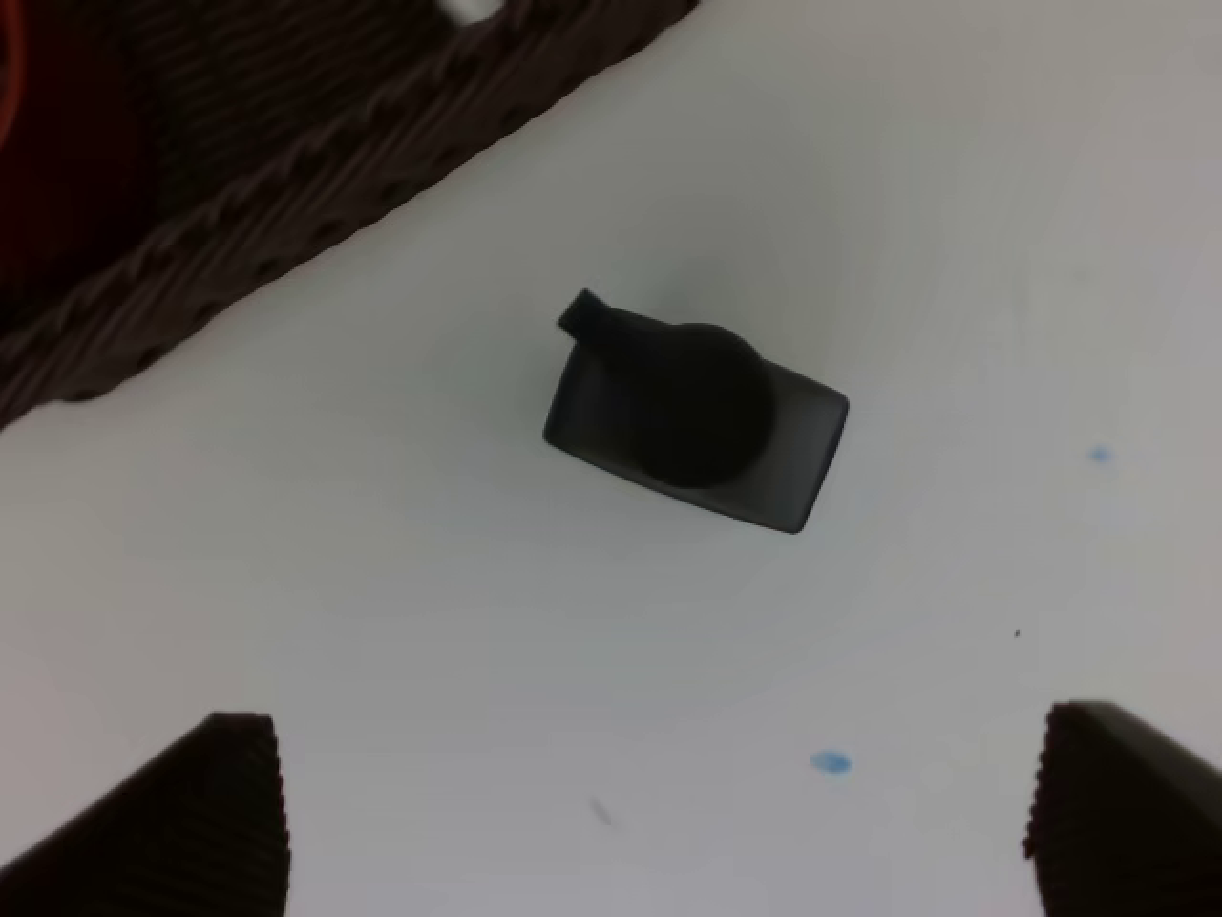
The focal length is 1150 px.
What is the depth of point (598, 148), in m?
0.34
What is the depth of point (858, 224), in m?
0.33
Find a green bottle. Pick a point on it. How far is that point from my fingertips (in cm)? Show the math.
Where the fingertips would meet: pixel (653, 749), depth ≈ 12.4 cm
Green bottle: pixel (692, 405), depth ≈ 20.4 cm
Forward = object depth - fingertip depth = 20.4 - 12.4 = 8.0 cm
Right of the fingertips ≈ 0.9 cm
Down from the fingertips ≈ -4.1 cm
Distance = sqrt(forward^2 + right^2 + down^2) = sqrt(8.0^2 + 0.9^2 + (-4.1)^2) = 9.0 cm
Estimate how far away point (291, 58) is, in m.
0.33
